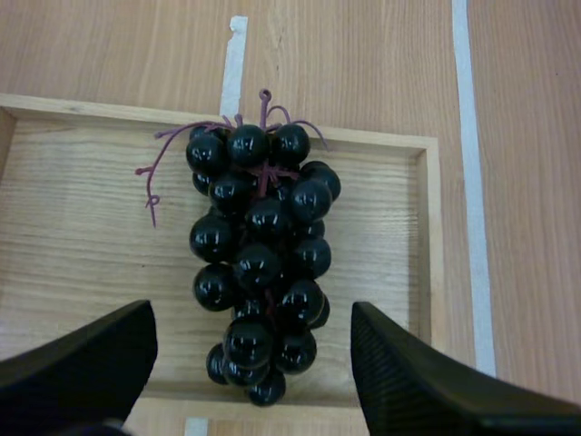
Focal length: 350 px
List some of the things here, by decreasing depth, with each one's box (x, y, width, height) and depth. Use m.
wooden tray: [0, 94, 446, 313]; 0.196 m
black grape bunch: [136, 90, 205, 316]; 0.143 m

